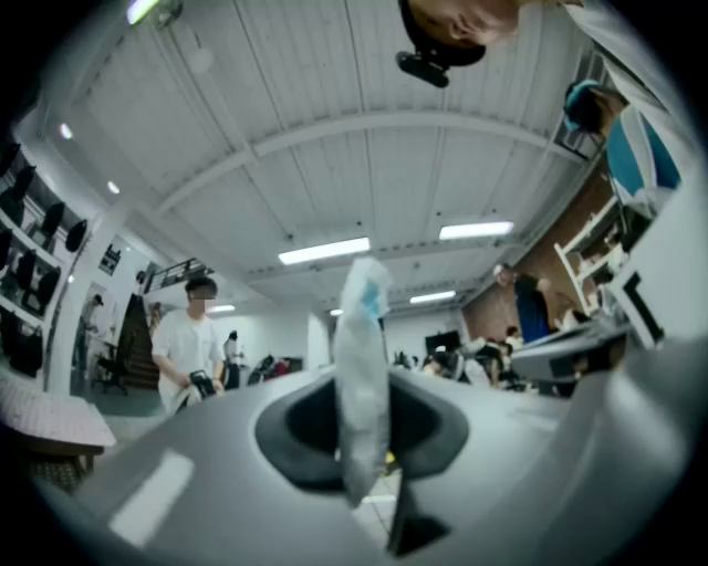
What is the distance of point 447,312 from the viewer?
5.34m

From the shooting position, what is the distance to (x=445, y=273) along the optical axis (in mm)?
3673

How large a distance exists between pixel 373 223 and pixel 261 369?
2.79 meters

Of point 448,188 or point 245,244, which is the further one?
point 245,244

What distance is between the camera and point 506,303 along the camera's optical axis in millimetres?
3283

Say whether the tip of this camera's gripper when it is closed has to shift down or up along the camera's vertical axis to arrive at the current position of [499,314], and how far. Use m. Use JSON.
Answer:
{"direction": "down", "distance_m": 0.774}

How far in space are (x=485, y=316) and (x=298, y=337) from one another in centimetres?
508.4

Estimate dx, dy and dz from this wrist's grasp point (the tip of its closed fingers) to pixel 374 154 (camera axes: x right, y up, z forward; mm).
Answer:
(172, 1321, 1286)

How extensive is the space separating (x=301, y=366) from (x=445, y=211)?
12.590ft

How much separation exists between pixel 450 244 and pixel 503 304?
2.50 m

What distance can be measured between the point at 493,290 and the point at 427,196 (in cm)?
360.1

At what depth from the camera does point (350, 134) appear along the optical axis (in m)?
1.21

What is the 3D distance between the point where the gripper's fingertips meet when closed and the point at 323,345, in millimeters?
4583

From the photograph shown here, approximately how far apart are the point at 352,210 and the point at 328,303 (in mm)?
3038

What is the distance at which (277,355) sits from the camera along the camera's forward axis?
3339 millimetres

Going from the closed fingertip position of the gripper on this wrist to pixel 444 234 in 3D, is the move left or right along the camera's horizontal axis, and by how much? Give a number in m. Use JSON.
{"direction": "right", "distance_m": 1.138}

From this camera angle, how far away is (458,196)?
72.28 inches

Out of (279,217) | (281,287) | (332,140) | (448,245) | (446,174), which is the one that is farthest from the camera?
(281,287)

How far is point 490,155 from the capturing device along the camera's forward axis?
1.29 meters

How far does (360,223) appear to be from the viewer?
2.21 meters

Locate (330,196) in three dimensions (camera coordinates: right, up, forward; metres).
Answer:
(-0.301, 1.011, 1.799)

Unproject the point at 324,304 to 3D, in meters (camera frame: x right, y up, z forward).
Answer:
(-0.870, -0.604, 4.545)

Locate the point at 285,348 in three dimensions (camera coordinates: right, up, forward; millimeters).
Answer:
(-1555, -1468, 3400)

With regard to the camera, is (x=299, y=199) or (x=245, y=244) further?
(x=245, y=244)

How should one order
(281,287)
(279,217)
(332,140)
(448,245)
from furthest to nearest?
(281,287), (448,245), (279,217), (332,140)

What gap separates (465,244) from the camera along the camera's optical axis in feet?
8.52

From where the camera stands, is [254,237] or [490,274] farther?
[490,274]
